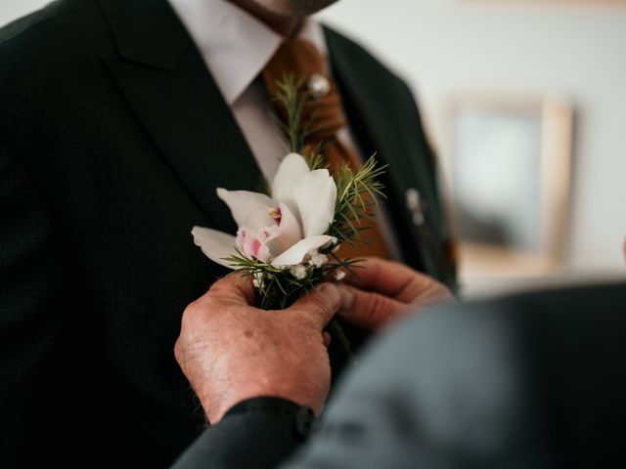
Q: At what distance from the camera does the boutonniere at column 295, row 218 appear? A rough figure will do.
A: 0.64 meters
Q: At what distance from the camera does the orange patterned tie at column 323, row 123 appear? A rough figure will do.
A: 0.76 meters
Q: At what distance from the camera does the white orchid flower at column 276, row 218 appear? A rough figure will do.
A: 0.64 meters
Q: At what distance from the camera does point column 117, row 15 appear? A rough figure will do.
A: 0.73 meters
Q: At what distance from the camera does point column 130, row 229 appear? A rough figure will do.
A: 0.67 meters
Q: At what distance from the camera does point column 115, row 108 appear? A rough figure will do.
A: 0.69 meters
